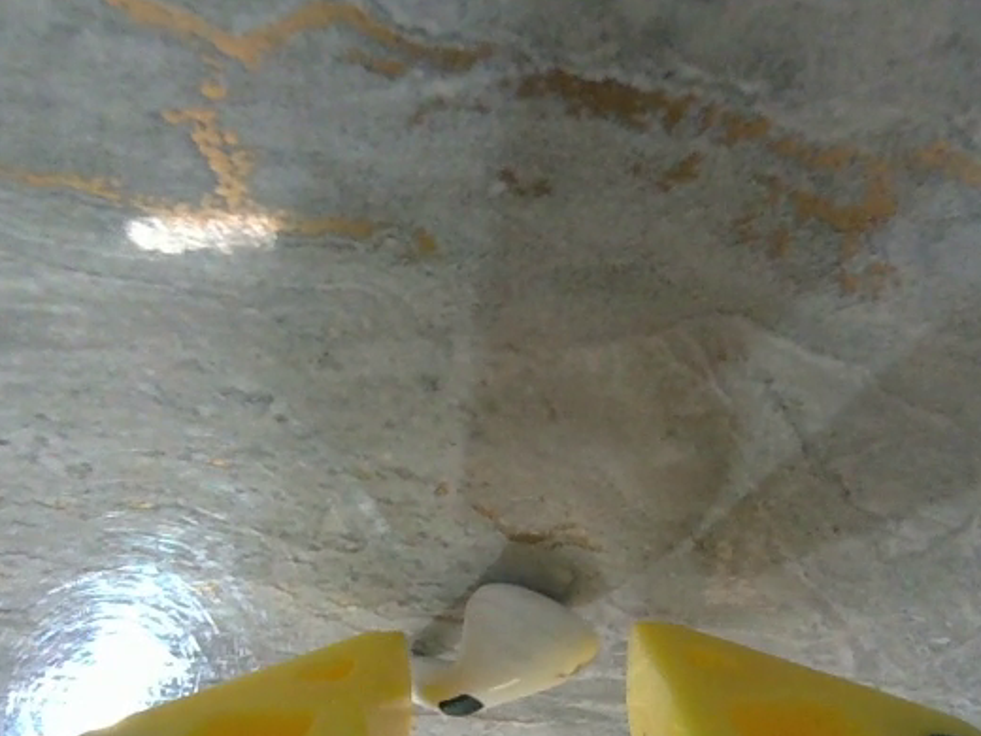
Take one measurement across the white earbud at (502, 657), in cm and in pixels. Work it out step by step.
Actual span: about 1.4 cm
Endpoints: (479, 588), (516, 699)
Span in pixels = sqrt((516 - 479)^2 + (699 - 588)^2) = 117 px
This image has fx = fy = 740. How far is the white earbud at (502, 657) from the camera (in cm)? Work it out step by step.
Distance = focal length * actual span / span in pixels = 740 * 1.4 / 117 = 8.9 cm
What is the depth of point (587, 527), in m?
0.09
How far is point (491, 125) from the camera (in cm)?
5.6
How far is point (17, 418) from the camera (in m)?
0.08
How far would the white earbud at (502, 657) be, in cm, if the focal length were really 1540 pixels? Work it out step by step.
Distance = focal length * actual span / span in pixels = 1540 * 1.4 / 117 = 18.4 cm
